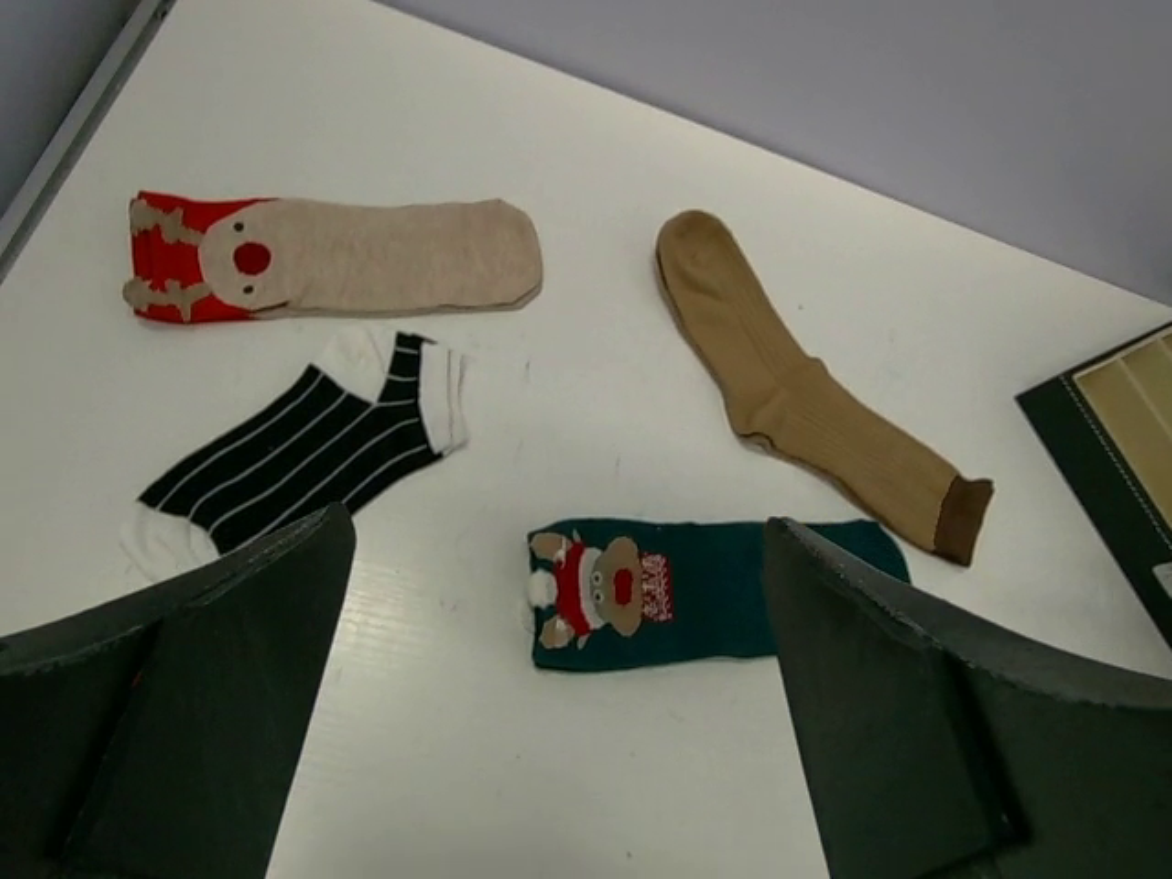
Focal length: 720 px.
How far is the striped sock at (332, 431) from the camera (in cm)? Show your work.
Real span ≈ 20.6 cm
Edge pixels: (133, 559), (456, 353)
Span in the image = √((456 - 133)² + (559 - 353)²) = 383 px
Distance = focal length · real span / span in the image = 720 · 20.6 / 383 = 38.7 cm
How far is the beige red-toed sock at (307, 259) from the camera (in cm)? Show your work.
Real span ≈ 24.4 cm
Edge pixels: (133, 256), (541, 265)
Span in the image = √((541 - 133)² + (265 - 256)²) = 408 px
Distance = focal length · real span / span in the image = 720 · 24.4 / 408 = 43.1 cm
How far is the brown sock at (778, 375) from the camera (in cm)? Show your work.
Real span ≈ 30.2 cm
Edge pixels: (657, 258), (969, 560)
Span in the image = √((969 - 657)² + (560 - 258)²) = 434 px
Distance = focal length · real span / span in the image = 720 · 30.2 / 434 = 50.1 cm
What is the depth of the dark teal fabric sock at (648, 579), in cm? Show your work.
Real span ≈ 8.3 cm
Edge pixels: (645, 522), (654, 663)
Span in the image = √((654 - 645)² + (663 - 522)²) = 141 px
Distance = focal length · real span / span in the image = 720 · 8.3 / 141 = 42.4 cm
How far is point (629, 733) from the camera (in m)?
0.407
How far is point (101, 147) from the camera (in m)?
0.441
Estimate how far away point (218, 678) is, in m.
0.096
